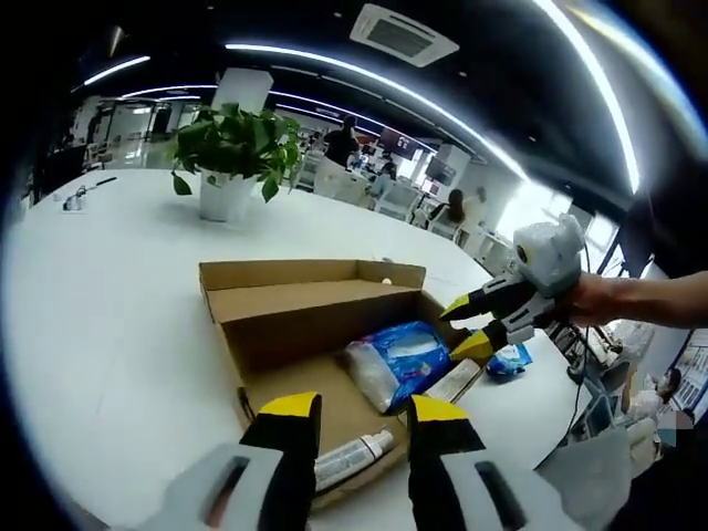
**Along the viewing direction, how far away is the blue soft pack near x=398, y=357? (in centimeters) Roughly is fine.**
26cm from the camera.

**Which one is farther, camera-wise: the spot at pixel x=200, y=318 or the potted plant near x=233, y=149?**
the potted plant near x=233, y=149

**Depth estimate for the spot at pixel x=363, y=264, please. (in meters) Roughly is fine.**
0.45m or so.

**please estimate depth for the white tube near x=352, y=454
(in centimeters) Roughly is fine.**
The white tube near x=352, y=454 sits about 17cm away.

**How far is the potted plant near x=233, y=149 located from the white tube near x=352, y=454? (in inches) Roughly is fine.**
Around 20in, point to point.

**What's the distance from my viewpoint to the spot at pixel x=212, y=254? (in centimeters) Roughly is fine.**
37cm.

